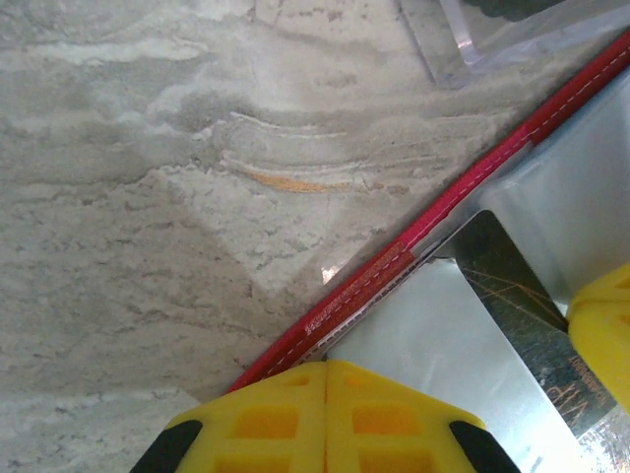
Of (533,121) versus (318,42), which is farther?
(533,121)

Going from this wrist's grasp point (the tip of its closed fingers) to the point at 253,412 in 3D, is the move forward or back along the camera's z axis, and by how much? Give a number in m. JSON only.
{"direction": "back", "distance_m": 0.024}

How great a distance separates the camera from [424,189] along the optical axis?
3.69 inches

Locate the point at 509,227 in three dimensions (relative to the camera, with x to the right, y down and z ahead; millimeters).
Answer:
(51, -3, 103)

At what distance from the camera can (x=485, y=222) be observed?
9.8 cm

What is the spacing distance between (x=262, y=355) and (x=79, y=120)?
61 mm

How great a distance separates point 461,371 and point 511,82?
0.077 meters

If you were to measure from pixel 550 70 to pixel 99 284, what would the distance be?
116mm

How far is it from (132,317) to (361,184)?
0.056 metres

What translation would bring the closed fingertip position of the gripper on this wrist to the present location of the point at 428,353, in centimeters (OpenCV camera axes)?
(2.8, -0.4, 1.0)

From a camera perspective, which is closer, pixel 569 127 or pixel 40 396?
pixel 40 396

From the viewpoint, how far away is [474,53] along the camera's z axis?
8.9 centimetres

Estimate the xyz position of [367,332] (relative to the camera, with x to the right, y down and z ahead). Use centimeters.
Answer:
(1.2, 2.4, 9.6)

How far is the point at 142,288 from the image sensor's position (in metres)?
0.078

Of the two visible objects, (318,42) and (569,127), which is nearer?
(318,42)

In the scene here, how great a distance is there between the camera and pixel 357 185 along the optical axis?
0.287 ft

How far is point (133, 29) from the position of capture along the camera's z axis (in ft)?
0.215

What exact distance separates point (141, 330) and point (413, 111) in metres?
0.076

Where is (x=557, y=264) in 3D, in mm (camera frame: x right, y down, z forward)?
(69, 8, 110)

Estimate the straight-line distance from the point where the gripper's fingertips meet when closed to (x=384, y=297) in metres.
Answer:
0.025

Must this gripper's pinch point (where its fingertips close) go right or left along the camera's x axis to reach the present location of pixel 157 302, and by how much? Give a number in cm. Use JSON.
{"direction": "left", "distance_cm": 3.5}

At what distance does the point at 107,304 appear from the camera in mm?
76

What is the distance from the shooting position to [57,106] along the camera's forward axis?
6.5 centimetres

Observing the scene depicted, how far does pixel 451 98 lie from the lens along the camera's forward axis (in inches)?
3.53

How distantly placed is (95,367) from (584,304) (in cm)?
11.6
